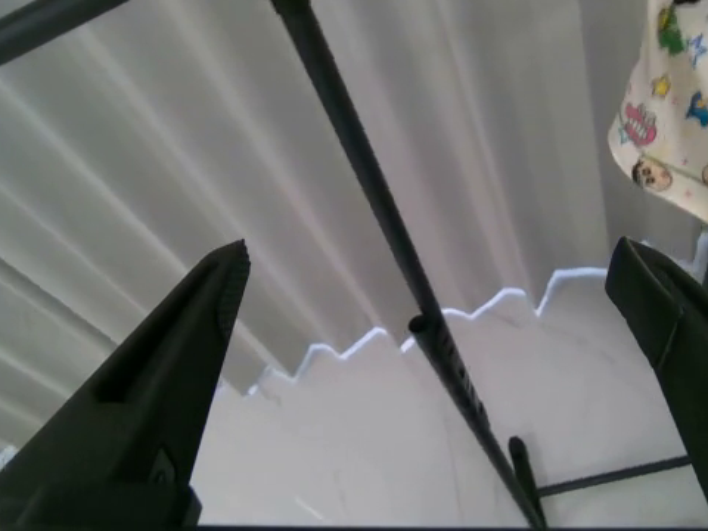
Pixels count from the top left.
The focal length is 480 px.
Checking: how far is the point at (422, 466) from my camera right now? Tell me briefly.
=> Estimated at 1.174m.
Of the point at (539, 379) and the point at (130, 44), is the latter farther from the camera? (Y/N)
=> N
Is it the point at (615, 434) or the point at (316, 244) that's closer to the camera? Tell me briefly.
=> The point at (615, 434), I think.
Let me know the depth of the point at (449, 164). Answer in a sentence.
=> The point at (449, 164) sits about 1.121m away.
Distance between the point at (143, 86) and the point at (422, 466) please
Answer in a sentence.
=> I get 1.054m.
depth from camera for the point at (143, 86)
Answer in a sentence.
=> It's roughly 0.979m from the lens.
